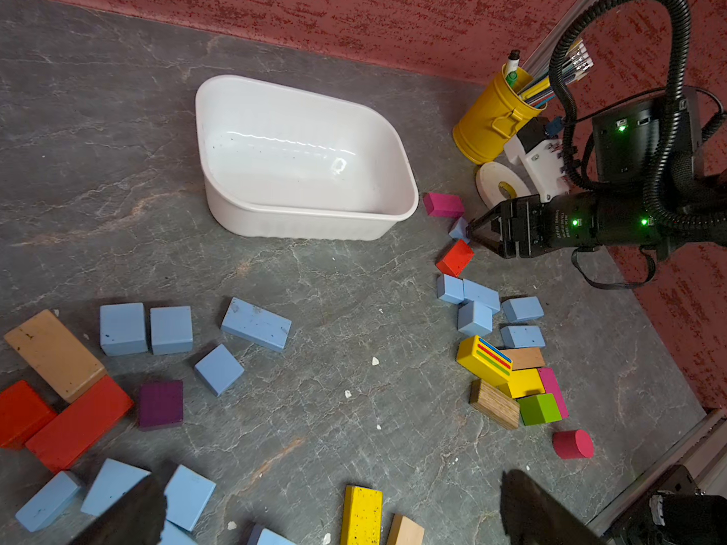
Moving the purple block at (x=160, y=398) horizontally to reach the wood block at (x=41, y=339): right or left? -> left
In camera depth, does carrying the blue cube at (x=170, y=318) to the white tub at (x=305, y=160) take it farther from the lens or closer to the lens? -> farther
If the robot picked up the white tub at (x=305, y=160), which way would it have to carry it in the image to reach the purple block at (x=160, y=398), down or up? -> down
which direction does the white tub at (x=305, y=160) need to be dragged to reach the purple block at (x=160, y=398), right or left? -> left
